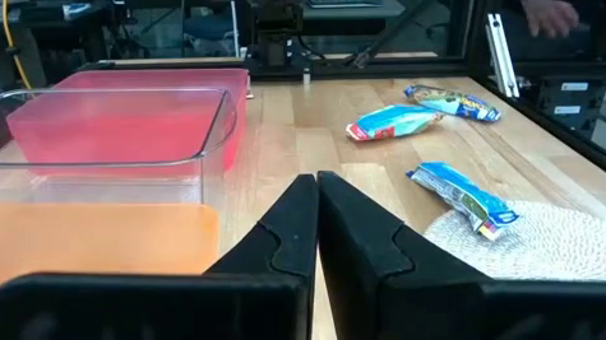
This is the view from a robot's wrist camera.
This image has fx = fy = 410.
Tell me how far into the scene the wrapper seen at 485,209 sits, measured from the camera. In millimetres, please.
337 mm.
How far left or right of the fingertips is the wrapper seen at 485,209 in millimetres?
Right 169 mm.
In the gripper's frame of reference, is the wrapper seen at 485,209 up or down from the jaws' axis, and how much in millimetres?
Down 131 mm.
